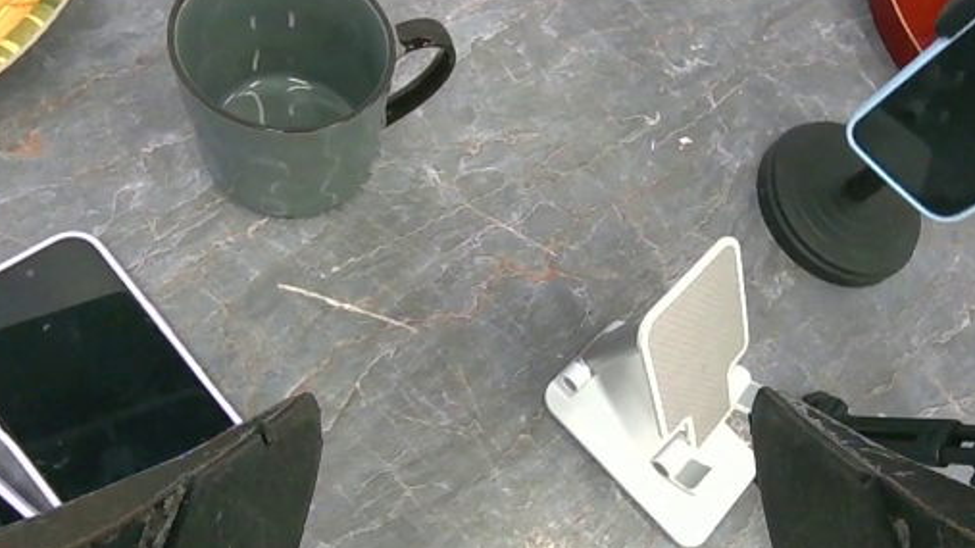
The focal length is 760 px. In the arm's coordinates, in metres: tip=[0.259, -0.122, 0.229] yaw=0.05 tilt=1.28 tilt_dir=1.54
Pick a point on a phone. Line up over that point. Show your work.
Phone: pixel (68, 360)
Spot straight below the gripper: (414, 532)
Error right in the picture ≈ -0.151 m
Error up in the picture ≈ 0.064 m
Picture right, in the arm's axes = (cos(yaw), sin(yaw)) = (cos(0.05), sin(0.05)) = (0.999, 0.050)
Picture up, in the arm's axes = (-sin(yaw), cos(yaw)) = (-0.050, 0.999)
Move = error right × picture right + error up × picture up = -0.151 × (0.999, 0.050) + 0.064 × (-0.050, 0.999) = (-0.154, 0.056) m
New position = tip + move = (0.259, -0.122) + (-0.154, 0.056) = (0.105, -0.066) m
Distance to move = √((-0.154)² + 0.056²) = 0.164 m
Lined up before the move (within 0.02 m)? 0.164 ≥ 0.02, so no
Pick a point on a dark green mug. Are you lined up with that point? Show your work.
Dark green mug: pixel (283, 47)
Spot straight below the gripper: (414, 532)
Error right in the picture ≈ -0.080 m
Error up in the picture ≈ 0.214 m
Picture right, in the arm's axes = (cos(yaw), sin(yaw)) = (cos(0.05), sin(0.05)) = (0.999, 0.050)
Picture up, in the arm's axes = (-sin(yaw), cos(yaw)) = (-0.050, 0.999)
Move = error right × picture right + error up × picture up = -0.080 × (0.999, 0.050) + 0.214 × (-0.050, 0.999) = (-0.091, 0.210) m
New position = tip + move = (0.259, -0.122) + (-0.091, 0.210) = (0.168, 0.088) m
Distance to move = √((-0.091)² + 0.210²) = 0.229 m
Lined up (within 0.02 m)? 0.229 ≥ 0.02, so no
